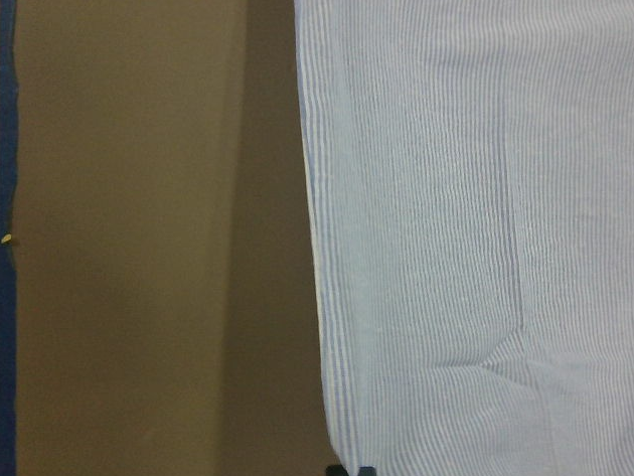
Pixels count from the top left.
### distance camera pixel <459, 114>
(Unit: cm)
Approximately 24.8 cm

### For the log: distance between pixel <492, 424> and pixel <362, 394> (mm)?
Approximately 99 mm

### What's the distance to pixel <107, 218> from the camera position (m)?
Approximately 0.228 m

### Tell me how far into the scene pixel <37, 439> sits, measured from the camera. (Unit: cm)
Approximately 21.7 cm

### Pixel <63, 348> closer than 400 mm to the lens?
Yes

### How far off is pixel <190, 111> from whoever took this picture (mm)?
Approximately 236 mm

